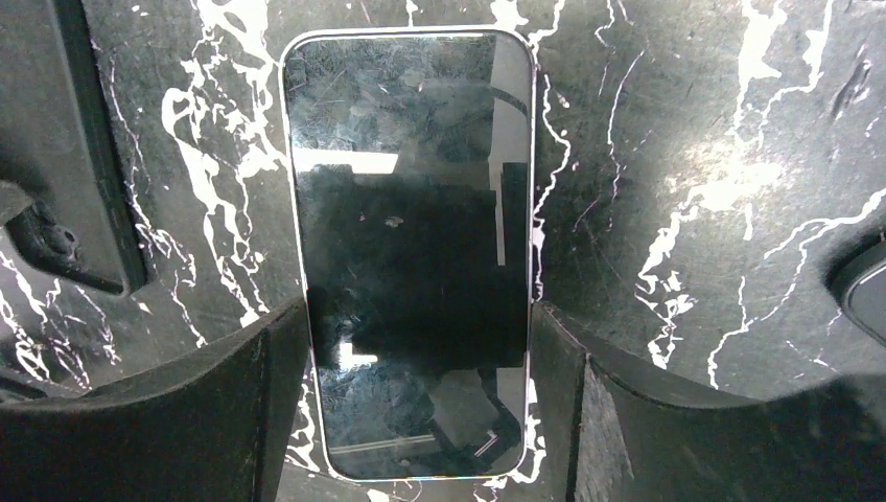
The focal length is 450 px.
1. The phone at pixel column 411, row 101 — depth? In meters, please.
~0.128 m
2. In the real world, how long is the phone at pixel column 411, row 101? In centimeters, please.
~14.4 cm
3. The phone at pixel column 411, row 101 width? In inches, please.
~2.8 in
